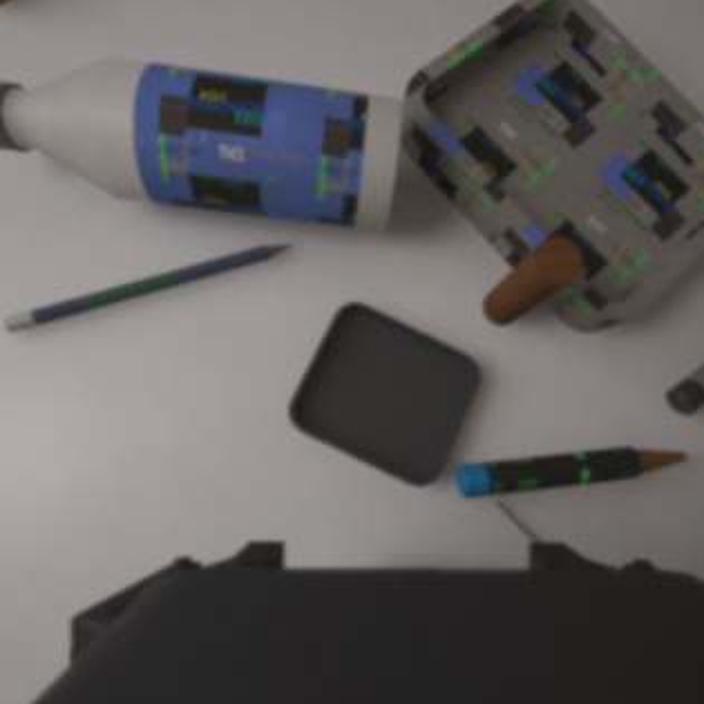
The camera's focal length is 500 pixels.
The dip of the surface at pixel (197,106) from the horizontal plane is 5 deg.
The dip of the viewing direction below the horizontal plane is 77 deg.
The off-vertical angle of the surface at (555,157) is 90 deg.
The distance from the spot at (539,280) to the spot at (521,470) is 94 millimetres.
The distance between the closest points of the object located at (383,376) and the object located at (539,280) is 26 millimetres.
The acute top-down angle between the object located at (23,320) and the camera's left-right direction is 19 deg.
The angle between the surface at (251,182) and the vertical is 30 deg.
